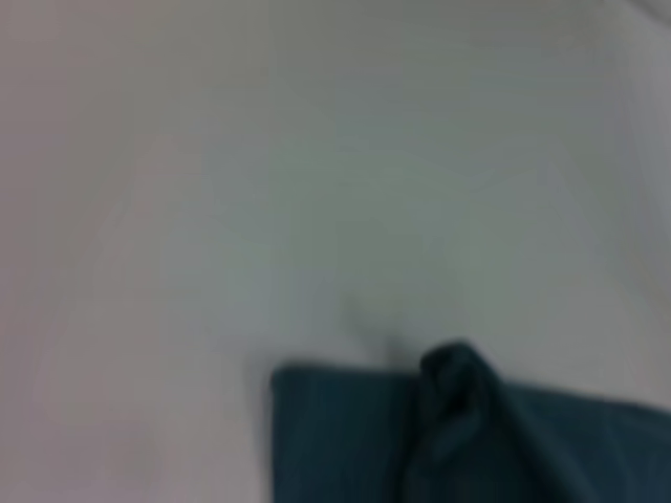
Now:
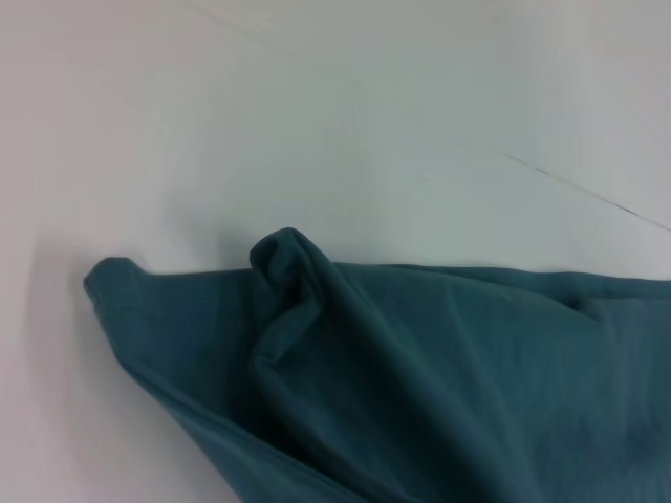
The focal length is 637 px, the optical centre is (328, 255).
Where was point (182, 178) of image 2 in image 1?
[355, 293]
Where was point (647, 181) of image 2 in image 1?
out of view
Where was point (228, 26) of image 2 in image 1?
[396, 164]
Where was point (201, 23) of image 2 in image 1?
[375, 160]
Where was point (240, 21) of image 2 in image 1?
[407, 160]
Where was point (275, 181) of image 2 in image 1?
[432, 304]
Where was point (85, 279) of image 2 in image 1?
[271, 375]
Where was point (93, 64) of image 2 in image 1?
[291, 189]
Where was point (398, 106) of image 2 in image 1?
[542, 245]
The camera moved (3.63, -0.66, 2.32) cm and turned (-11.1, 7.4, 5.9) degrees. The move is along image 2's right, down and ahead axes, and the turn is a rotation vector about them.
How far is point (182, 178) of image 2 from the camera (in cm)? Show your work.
Match in image 1: (355, 293)
Lens distortion: small
Corrected for the turn = (355, 293) rotated by (11.1, -7.4, -5.9) degrees = (270, 170)
Shift in x = 270 - 182 = 88 px
Pixels from centre = 270 - 328 = -58 px
Depth = (focal length * move right - pixels from centre * move ahead) / shift = (637 * 3.63 - (-58) * 2.32) / 88 = (2312.31 - (-134.56)) / 88 = 2446.87 / 88 = 27.8 cm
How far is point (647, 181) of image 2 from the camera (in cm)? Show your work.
Match in image 1: out of view, so can't triangulate
Depth: about 60.1 cm
